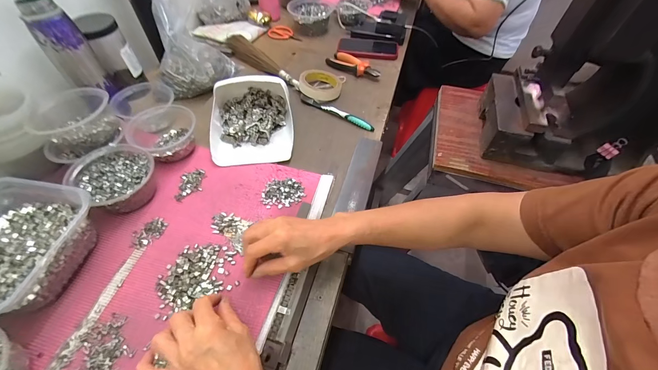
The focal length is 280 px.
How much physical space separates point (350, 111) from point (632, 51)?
1.485 feet

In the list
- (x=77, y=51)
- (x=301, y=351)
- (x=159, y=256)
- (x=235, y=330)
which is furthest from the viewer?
(x=77, y=51)

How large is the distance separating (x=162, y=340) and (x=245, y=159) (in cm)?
31.2

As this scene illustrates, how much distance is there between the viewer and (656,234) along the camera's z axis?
8.48 inches

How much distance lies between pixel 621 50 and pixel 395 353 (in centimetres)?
60.7

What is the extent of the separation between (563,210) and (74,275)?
24.08 inches

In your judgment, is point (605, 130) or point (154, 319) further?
point (605, 130)

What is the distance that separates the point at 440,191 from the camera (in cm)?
65.1

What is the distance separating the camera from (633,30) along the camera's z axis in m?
0.392

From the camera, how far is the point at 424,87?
45.24 inches

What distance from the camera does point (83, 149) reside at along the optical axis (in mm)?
446

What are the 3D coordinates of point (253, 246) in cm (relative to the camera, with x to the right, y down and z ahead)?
(-9.3, 7.5, 34.4)

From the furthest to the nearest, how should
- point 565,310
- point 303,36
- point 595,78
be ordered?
point 303,36 > point 595,78 > point 565,310

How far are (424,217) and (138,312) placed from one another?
0.396m

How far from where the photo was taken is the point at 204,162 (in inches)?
20.12

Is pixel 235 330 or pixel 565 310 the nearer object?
pixel 565 310

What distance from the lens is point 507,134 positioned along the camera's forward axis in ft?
1.754

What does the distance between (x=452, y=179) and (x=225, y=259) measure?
0.475m

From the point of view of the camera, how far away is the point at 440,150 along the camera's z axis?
0.605m

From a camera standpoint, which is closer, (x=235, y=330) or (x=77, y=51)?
(x=235, y=330)

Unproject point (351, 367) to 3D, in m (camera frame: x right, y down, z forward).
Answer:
(0.040, 0.331, 0.507)

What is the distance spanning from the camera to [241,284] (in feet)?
1.260

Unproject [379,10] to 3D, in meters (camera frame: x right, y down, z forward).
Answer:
(0.164, -0.570, 0.916)
